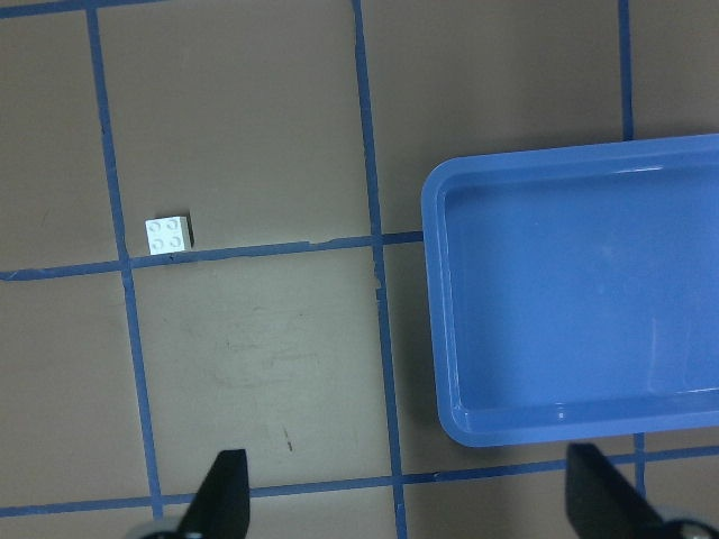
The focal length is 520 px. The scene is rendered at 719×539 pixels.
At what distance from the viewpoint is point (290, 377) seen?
508 mm

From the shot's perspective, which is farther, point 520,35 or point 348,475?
point 348,475

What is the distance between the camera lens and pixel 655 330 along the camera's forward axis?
49.9cm

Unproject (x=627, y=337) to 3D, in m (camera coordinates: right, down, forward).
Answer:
(0.254, 0.063, 0.500)

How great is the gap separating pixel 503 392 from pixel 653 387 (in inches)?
5.69

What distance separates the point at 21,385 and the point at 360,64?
0.451m

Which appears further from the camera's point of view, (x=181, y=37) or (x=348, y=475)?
(x=348, y=475)

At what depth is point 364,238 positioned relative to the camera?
49.5 cm

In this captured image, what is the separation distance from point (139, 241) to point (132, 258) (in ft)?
0.059

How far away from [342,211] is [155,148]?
7.24 inches

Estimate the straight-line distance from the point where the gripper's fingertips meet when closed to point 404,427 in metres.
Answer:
0.367

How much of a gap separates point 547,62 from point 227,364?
0.414 m

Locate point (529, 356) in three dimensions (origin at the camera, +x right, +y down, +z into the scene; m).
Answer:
(0.161, 0.082, 0.502)

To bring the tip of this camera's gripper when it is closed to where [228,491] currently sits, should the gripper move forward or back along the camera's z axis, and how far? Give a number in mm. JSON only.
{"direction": "back", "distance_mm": 35}

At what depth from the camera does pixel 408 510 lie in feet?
1.710

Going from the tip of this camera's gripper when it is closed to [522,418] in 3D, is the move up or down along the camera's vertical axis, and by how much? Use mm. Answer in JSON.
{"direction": "down", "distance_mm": 83}

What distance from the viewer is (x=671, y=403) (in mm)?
493

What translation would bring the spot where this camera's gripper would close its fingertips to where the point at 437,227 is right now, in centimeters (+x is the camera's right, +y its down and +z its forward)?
(5.4, -9.7, 30.3)

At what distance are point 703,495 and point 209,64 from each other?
0.637 meters

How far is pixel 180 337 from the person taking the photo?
505mm

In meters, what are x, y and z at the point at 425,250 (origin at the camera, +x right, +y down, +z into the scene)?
(0.056, -0.018, 0.465)

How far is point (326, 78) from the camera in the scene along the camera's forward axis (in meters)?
0.480

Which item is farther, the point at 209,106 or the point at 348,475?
the point at 348,475

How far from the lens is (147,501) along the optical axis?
20.52 inches

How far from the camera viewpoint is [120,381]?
1.671ft
